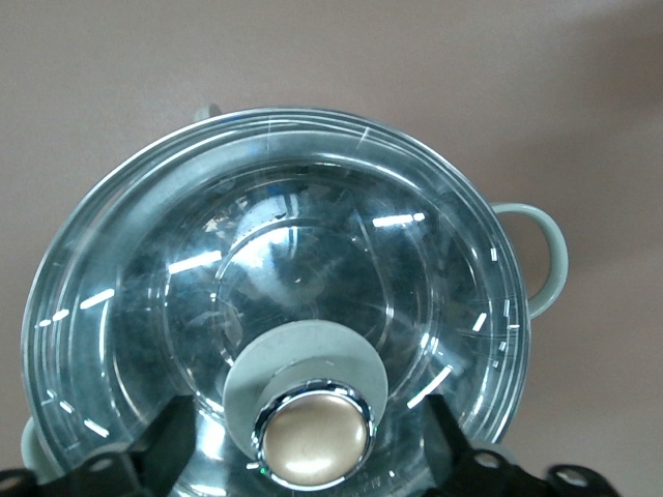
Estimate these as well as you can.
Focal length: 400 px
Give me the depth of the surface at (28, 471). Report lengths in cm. ~10.2 centimeters
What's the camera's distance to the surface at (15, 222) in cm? ~30.2 centimeters
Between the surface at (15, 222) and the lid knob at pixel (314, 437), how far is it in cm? ~30.1 centimeters
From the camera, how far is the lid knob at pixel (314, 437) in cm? ~13.8 centimeters
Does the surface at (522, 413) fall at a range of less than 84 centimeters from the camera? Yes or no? Yes
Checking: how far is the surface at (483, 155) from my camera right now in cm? ~33.7 centimeters
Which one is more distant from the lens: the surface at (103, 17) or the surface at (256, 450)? The surface at (103, 17)
